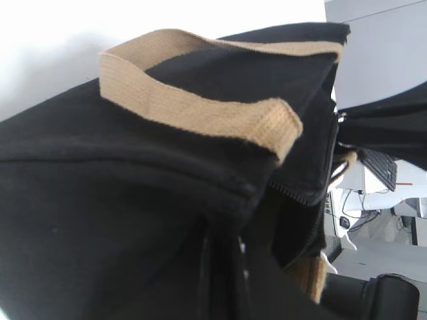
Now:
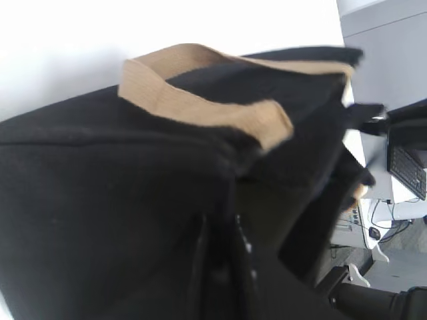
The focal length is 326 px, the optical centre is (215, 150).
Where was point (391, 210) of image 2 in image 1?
[361, 200]
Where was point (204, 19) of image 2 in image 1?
out of view
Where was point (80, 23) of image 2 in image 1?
out of view
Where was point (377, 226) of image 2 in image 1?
[348, 215]
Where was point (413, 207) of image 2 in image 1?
[382, 197]
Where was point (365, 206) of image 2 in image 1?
[337, 196]
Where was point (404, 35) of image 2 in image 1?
[385, 27]
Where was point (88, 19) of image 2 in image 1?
out of view
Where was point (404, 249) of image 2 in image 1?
[371, 238]
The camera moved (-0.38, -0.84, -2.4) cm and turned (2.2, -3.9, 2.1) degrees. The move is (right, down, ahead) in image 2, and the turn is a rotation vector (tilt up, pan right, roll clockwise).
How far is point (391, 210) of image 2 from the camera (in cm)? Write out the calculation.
In image 1: (361, 200)
Lens distortion: small
Without the rotation = (361, 200) rotated by (-2.2, 3.9, -2.1) degrees = (392, 209)
Shift in x = 392 − 391 = 1 px, too small to triangulate
Depth ≈ 191.3 cm
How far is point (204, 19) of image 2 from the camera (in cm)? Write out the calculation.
In image 1: out of view, so can't triangulate
Depth ≈ 38.9 cm
